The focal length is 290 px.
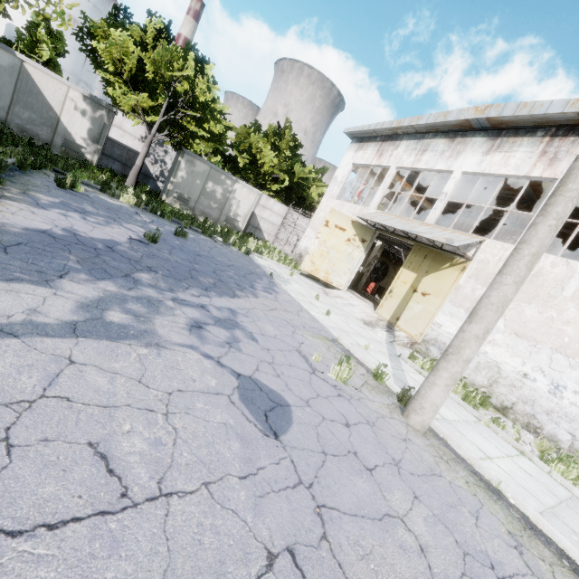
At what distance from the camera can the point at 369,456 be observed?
3.85 meters

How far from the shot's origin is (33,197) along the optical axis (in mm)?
7016

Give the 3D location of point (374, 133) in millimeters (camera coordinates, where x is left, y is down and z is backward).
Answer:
(-5468, -9981, -18516)

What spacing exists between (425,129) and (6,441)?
1888 cm

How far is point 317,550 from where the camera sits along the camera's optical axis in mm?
2330

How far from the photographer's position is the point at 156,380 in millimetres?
3240

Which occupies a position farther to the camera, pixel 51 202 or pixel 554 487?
pixel 51 202

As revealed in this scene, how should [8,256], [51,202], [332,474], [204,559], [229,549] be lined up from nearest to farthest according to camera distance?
[204,559]
[229,549]
[332,474]
[8,256]
[51,202]

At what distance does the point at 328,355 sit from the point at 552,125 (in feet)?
41.3

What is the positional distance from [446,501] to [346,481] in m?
1.61

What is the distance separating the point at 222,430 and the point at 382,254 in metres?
25.1

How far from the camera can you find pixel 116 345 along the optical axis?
3.46 meters

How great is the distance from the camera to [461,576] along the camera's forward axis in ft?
9.09

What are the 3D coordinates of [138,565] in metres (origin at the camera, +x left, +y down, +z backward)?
(0.89, 1.64, -1.72)

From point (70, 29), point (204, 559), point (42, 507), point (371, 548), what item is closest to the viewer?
point (42, 507)

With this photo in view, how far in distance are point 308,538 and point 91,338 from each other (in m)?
3.03

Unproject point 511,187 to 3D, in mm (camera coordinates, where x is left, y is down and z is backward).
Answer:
(-12910, -5916, -16828)

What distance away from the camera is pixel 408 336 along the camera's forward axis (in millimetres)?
12773

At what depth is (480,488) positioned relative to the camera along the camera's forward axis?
14.7 ft

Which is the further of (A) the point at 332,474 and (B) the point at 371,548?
(A) the point at 332,474

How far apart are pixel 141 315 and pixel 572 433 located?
37.7ft

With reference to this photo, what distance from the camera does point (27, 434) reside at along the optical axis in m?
2.09

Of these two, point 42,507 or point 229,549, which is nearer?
point 42,507
